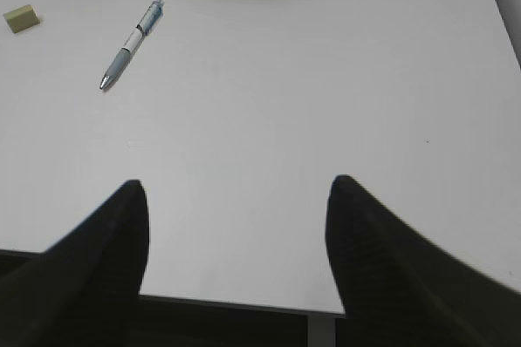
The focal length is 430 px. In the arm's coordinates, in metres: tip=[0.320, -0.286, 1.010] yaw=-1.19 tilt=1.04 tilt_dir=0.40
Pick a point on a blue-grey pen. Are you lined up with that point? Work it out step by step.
Blue-grey pen: at (153, 13)
Going straight down, the gripper lands at: (249, 342)
Error right in the image ≈ -0.101 m
Error up in the image ≈ 0.343 m
Image right, in the arm's axes = (cos(yaw), sin(yaw)) = (cos(-1.19), sin(-1.19)) = (0.372, -0.928)
Image up, in the arm's axes = (-sin(yaw), cos(yaw)) = (0.928, 0.372)
Move = error right · image right + error up · image up = -0.101 · (0.372, -0.928) + 0.343 · (0.928, 0.372) = (0.281, 0.221) m
New position = tip + move = (0.320, -0.286) + (0.281, 0.221) = (0.601, -0.065) m
Length of the move = √(0.281² + 0.221²) = 0.357 m
Lined up (within 0.02 m)? 0.357 ≥ 0.02, so no
